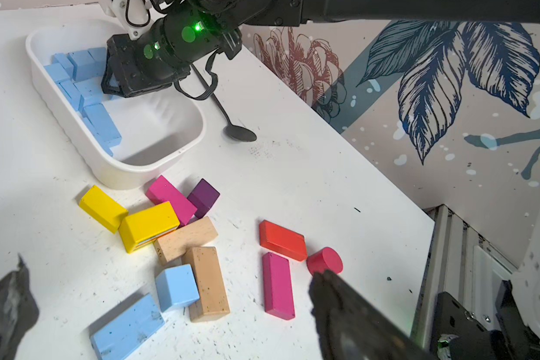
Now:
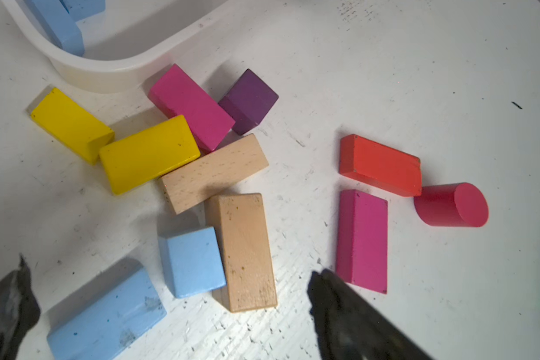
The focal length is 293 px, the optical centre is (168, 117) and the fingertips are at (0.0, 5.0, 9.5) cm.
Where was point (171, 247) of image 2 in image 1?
[166, 274]
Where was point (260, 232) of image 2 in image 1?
[216, 269]
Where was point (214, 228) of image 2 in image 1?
[190, 265]
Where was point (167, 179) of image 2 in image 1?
[161, 240]
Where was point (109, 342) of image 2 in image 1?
[131, 339]
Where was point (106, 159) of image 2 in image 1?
[128, 222]
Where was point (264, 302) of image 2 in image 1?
[222, 309]
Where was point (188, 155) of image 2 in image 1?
[172, 224]
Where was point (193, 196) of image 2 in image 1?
[176, 251]
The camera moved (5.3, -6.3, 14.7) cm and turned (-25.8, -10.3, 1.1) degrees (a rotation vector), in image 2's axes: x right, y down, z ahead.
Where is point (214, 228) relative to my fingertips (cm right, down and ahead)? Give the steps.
In image 1: (190, 265)
Lens distortion: small
Without the rotation = (190, 265) rotated by (25.8, 10.3, -1.1) degrees = (241, 123)
Disparity in y = 123 - 228 = -105 px
Pixels from centre = 123 - 117 = 6 px
Depth = (focal length · move down - pixels from centre · move ahead) / disparity = (293 · (-6.3) - 6 · 14.7) / (-105) = (-1845.9 - 88.2) / (-105) = -1934.1 / (-105) = 18.4 cm
Right of the camera ≈ 2.9 cm
Down from the camera ≈ 6.6 cm
Offset = (right, down, depth) - fingertips = (2.9, 6.6, 18.4) - (0.0, 5.0, 9.5) = (2.9, 1.6, 8.9) cm
Between the fingers? no
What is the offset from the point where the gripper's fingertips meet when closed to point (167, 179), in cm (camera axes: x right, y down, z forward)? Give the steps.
In image 1: (161, 240)
Lens distortion: small, but non-square pixels can throw off triangulation
Depth ≈ 19.0 cm
Right of the camera ≈ -0.1 cm
Down from the camera ≈ 3.8 cm
Offset = (right, down, depth) - fingertips = (-0.1, 3.8, 19.0) - (0.0, 5.0, 9.5) = (-0.1, -1.2, 9.5) cm
Between the fingers? no
